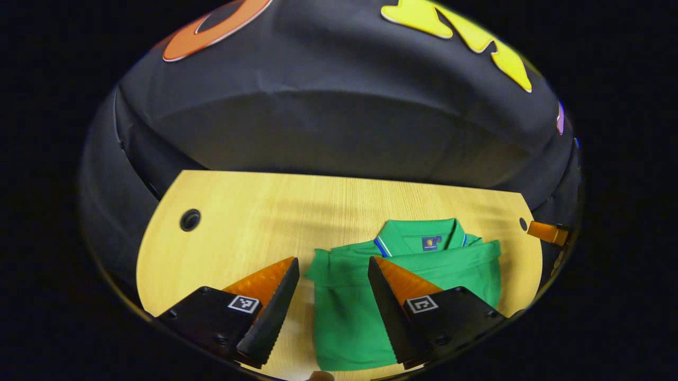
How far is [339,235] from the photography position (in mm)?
226

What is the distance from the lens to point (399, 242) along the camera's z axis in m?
0.22

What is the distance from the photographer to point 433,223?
0.772ft

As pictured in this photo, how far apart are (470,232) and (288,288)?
0.31 m

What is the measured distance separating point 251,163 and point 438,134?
317 mm

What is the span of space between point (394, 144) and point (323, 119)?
11.0 centimetres

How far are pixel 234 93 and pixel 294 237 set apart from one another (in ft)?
0.79

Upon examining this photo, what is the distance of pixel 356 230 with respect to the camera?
23.3cm

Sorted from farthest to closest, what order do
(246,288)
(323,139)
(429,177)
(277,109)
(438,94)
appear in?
(429,177)
(323,139)
(277,109)
(438,94)
(246,288)

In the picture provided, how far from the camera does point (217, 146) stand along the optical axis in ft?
0.78

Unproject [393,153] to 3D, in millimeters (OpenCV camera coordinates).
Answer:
(88, -71, 247)

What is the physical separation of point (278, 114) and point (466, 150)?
299 millimetres

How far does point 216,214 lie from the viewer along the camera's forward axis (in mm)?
232

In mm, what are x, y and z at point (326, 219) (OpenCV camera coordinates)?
(-16, 42, 242)

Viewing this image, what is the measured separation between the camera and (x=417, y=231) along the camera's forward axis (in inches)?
9.01

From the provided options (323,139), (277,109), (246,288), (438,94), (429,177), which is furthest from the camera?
(429,177)

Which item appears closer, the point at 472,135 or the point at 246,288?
the point at 246,288

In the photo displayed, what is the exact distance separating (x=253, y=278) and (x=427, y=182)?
0.33 meters

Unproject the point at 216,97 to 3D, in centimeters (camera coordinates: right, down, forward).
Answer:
(-17.1, -15.5, 15.5)

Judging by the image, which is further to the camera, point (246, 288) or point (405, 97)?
point (405, 97)

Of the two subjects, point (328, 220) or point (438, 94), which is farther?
point (328, 220)

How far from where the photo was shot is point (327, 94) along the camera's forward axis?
16.9 cm

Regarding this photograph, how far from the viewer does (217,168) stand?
11.44 inches
